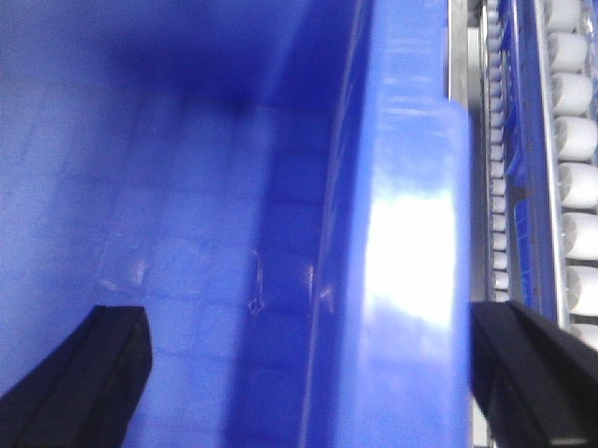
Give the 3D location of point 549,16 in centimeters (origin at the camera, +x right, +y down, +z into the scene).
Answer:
(18.4, -14.1, 34.9)

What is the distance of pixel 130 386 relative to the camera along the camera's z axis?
0.334ft

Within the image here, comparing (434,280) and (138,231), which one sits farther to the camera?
(138,231)

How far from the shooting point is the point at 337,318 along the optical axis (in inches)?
3.69

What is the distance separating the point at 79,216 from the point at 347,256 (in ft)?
0.725

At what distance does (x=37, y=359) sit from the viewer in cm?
24.7

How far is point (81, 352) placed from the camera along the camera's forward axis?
3.66 inches

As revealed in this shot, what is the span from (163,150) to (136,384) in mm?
196

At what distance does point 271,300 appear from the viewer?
10.07 inches

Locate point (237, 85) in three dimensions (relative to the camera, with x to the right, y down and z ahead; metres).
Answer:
(-0.038, -0.073, 0.280)

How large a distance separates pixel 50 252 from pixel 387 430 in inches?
9.43

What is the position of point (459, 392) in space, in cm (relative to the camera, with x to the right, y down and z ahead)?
(2.8, 3.3, 8.2)

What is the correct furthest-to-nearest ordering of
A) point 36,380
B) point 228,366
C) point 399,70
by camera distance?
point 228,366
point 399,70
point 36,380

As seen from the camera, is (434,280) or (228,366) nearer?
(434,280)

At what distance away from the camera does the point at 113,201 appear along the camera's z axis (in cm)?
27.4

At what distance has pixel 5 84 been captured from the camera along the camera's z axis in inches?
11.46

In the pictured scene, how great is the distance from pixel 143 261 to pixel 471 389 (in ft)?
0.676

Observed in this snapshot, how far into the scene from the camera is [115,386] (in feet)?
0.300

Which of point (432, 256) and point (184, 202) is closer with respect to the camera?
point (432, 256)

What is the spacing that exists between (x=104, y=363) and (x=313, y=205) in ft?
0.627

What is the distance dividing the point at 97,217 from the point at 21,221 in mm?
42

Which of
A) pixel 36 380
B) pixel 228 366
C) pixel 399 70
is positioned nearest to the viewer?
pixel 36 380

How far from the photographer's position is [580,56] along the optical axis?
33.6 cm
